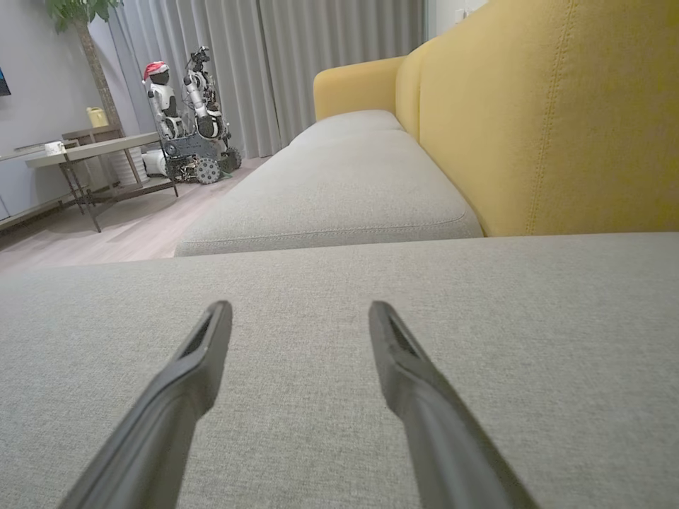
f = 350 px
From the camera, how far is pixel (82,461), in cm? 17.0 centimetres
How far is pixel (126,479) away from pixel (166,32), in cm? 419.9 centimetres
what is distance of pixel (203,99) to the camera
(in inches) 104.9 inches
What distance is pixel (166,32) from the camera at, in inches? 129.2 inches
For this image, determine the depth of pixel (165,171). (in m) 3.056 metres
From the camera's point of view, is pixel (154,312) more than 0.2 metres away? yes
